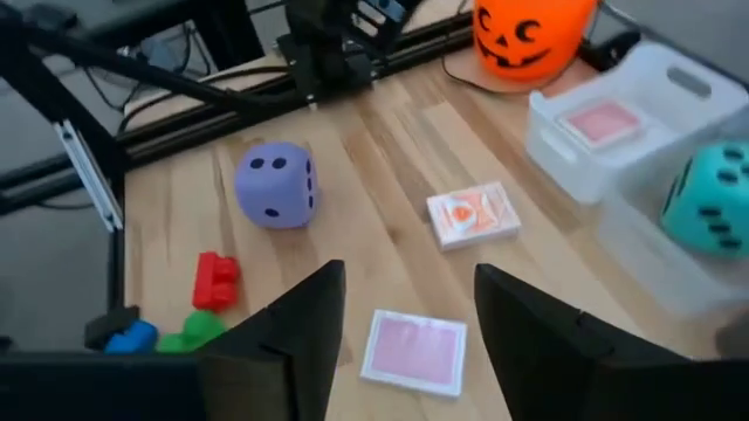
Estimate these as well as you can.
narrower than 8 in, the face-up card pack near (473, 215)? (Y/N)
Y
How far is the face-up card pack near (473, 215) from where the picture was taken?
approx. 435 mm
